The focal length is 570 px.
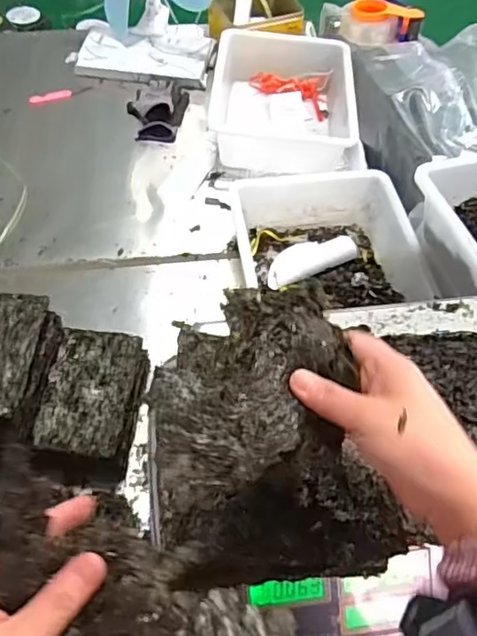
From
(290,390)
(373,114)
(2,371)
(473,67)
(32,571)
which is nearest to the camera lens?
(32,571)

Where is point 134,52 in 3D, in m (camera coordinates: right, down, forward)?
(-0.241, -0.618, 1.308)

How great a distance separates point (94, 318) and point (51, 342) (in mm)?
148

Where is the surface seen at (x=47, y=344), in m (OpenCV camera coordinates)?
(-0.252, 0.035, 0.759)

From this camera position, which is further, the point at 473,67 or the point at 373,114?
the point at 473,67

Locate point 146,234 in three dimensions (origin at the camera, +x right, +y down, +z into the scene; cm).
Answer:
(-16.7, -15.1, 103.4)

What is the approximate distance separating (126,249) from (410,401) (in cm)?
75.5

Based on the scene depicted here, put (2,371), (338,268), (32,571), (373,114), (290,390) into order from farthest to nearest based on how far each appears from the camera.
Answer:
(373,114) → (338,268) → (2,371) → (290,390) → (32,571)

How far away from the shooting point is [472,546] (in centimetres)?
30.9

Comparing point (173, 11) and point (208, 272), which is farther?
point (173, 11)

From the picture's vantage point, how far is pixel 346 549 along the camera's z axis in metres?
0.437

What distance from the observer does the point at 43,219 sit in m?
1.067

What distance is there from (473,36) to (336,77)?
35.6 centimetres

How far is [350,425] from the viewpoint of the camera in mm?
341

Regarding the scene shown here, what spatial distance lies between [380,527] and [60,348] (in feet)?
1.695

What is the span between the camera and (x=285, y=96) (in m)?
1.209

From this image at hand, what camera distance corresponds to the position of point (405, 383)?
345 millimetres

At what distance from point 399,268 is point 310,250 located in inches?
5.97

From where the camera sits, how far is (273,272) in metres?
0.942

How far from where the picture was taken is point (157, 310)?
927mm

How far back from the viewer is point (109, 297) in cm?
94.6

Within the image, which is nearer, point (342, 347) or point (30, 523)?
point (30, 523)

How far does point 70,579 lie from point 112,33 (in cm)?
129.0
